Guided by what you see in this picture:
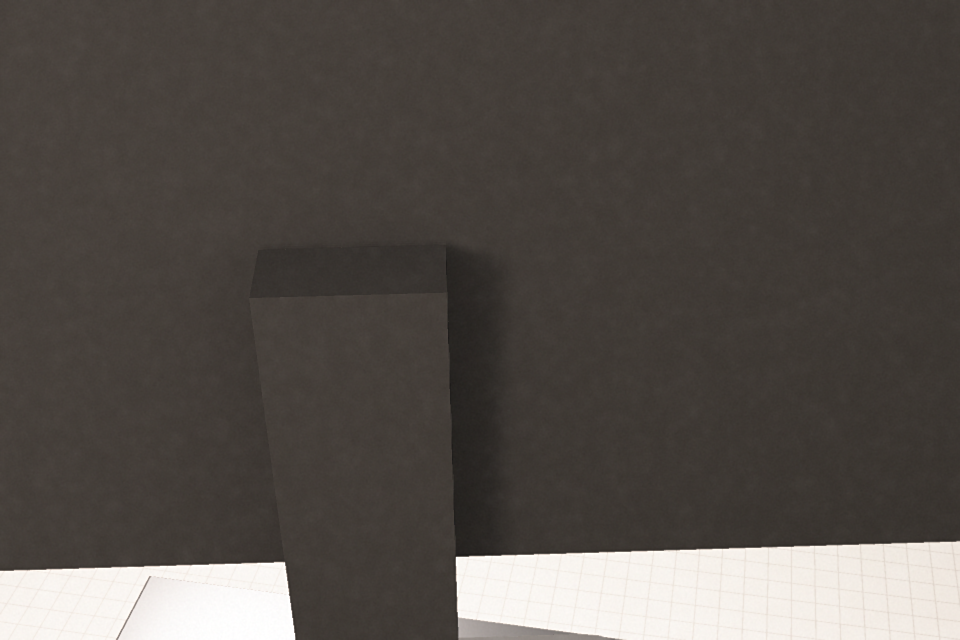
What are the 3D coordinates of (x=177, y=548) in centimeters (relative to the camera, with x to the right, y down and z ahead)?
(-10.5, 7.9, 47.0)

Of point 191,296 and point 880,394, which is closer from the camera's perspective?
point 191,296

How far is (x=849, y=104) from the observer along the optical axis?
379 millimetres

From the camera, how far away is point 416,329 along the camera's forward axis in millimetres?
387

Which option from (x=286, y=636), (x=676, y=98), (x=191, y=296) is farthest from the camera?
(x=286, y=636)

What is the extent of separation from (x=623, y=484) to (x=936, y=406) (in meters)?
0.105

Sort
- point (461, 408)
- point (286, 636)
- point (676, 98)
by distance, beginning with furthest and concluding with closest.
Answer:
point (286, 636)
point (461, 408)
point (676, 98)

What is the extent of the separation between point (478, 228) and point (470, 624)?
0.303 m

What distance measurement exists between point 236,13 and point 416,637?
0.717 ft

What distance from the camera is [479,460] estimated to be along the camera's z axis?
451mm

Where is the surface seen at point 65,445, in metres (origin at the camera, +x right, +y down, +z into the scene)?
(-0.135, 0.041, 0.442)

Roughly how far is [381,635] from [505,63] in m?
0.202

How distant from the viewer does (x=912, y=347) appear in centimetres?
42.9

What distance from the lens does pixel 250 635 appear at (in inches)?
25.38

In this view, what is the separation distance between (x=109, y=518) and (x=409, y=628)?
108 mm

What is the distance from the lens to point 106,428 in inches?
17.27

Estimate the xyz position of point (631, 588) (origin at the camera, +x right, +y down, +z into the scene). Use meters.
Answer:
(0.193, 0.342, 1.732)

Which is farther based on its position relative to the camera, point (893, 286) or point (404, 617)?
point (404, 617)

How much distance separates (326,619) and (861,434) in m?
0.188

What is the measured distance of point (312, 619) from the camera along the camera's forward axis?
0.455 metres

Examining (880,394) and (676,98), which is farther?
(880,394)

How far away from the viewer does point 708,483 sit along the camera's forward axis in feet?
1.510

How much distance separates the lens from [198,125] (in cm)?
37.7
